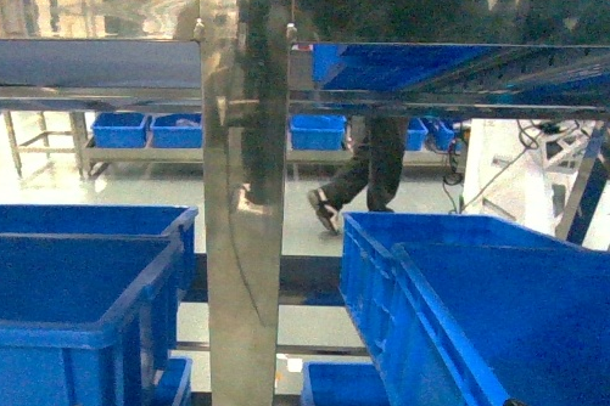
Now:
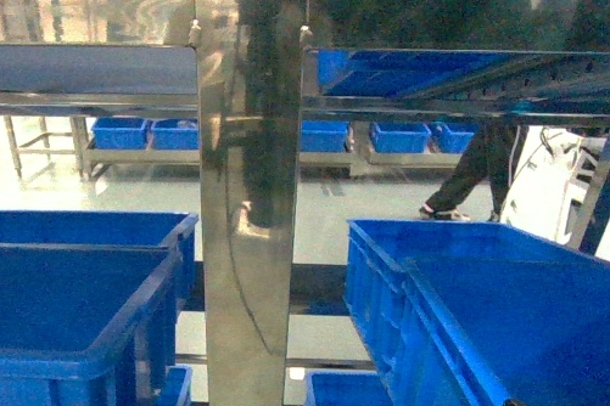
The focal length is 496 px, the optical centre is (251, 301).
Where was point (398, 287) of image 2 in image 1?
[389, 272]
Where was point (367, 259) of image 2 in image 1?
[360, 249]
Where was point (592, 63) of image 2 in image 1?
[553, 58]
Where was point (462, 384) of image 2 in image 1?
[443, 355]
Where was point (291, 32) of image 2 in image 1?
[280, 28]
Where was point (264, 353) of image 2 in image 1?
[259, 311]
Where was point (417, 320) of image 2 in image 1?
[405, 302]
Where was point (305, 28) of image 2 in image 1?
[290, 25]
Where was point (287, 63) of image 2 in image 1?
[278, 55]
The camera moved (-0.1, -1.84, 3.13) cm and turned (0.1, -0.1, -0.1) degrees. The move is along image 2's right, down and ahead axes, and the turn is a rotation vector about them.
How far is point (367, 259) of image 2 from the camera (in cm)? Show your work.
Same point in image 1: (360, 249)
Lens distortion: small
Without the rotation = (360, 249) rotated by (-0.1, 0.1, 0.1) degrees = (361, 250)
Parallax in y = 250 − 259 = -9 px, too small to triangulate
Depth by eye ≈ 77.5 cm
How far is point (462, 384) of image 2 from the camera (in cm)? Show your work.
Same point in image 1: (443, 355)
Lens distortion: small
Without the rotation = (443, 355) rotated by (-0.1, 0.1, 0.1) degrees = (444, 356)
Parallax in y = 356 − 384 = -28 px
Pixels from centre = 356 − 301 = 55 px
Depth = (focal length × move down − pixels from centre × move ahead) / parallax = (496 × (-1.84) − 55 × 3.13) / (-28) = (-912.64 − 172.15) / (-28) = -1084.79 / (-28) = 38.7 cm
